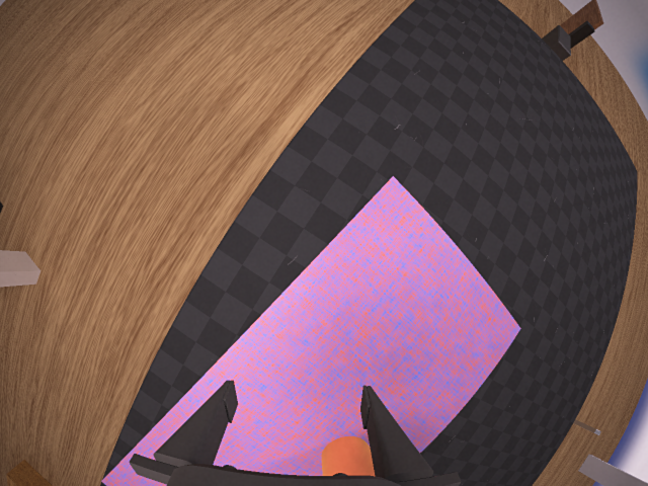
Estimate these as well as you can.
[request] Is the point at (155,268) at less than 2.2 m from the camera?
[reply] yes
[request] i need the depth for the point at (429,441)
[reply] 0.262 m
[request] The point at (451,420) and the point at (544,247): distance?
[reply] 0.251 m
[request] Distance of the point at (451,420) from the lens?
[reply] 0.267 m
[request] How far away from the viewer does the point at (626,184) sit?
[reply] 0.365 m
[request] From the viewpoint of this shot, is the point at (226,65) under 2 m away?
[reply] yes
